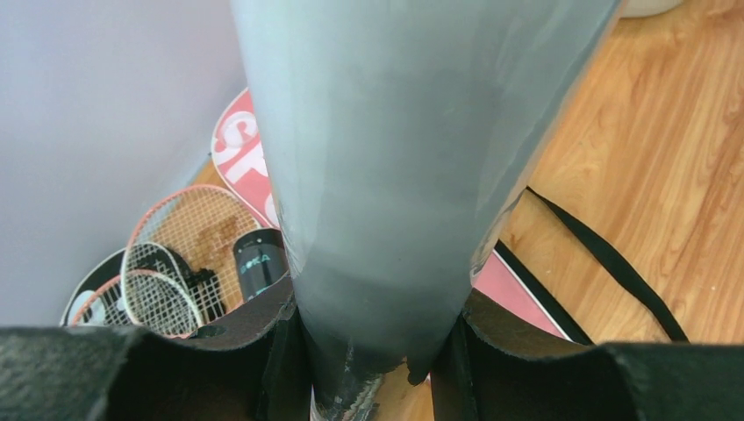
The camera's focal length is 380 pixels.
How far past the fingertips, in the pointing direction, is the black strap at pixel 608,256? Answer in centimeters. 11.3 cm
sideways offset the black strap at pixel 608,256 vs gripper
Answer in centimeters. 21.8 cm to the right
